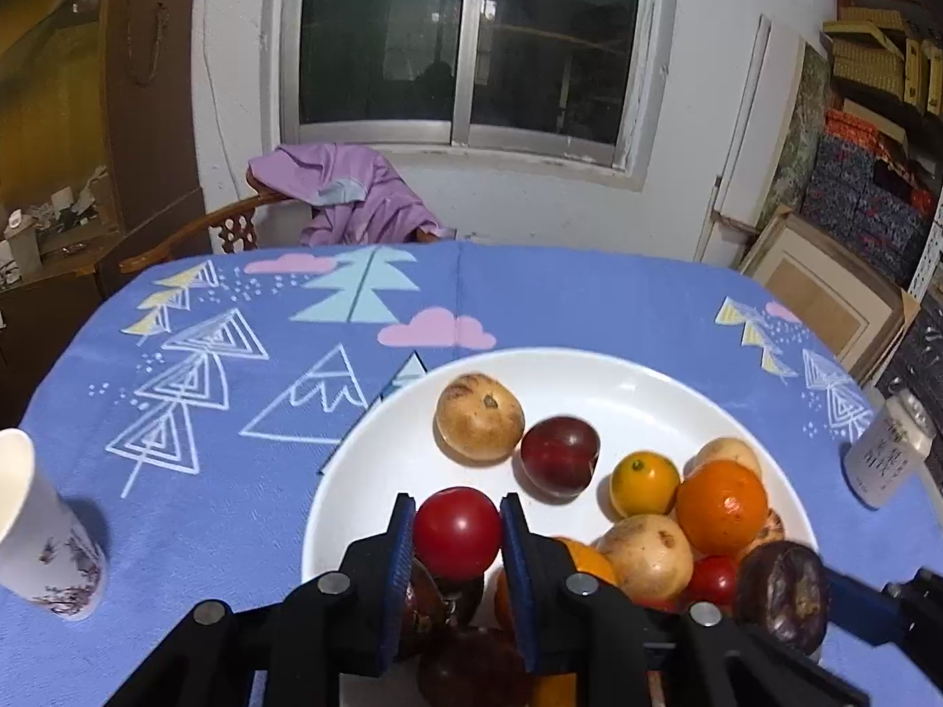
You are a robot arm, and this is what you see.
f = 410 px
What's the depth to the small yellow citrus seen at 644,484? Depth: 17.4 centimeters.
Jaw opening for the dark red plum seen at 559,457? Around 3.8 centimeters across.
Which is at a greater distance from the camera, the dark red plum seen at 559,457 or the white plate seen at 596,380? The farther one is the white plate.
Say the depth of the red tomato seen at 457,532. Maybe 10.8 centimeters.
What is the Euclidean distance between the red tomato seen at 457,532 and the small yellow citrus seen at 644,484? 10.9 centimeters or so.
